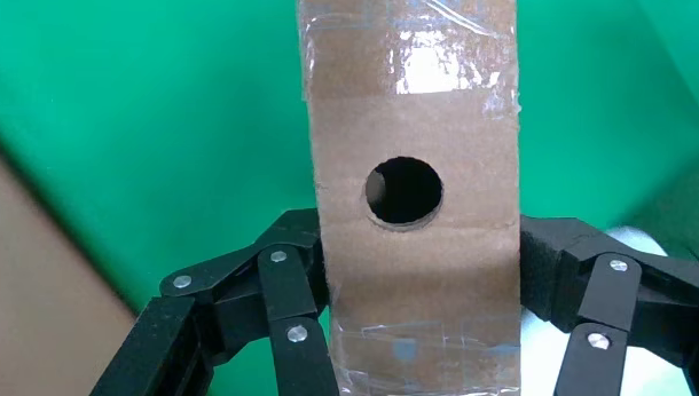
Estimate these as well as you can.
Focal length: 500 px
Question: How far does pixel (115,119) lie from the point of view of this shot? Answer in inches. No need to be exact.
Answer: I'd say 16 inches.

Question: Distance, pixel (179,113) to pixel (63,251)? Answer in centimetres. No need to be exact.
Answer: About 14 centimetres apart.

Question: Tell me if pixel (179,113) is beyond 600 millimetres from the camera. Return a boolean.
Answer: False

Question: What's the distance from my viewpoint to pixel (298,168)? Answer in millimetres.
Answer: Looks like 446 millimetres.

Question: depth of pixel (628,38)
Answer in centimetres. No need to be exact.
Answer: 49 centimetres, roughly.

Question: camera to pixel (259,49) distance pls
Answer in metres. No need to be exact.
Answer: 0.42 metres or so.

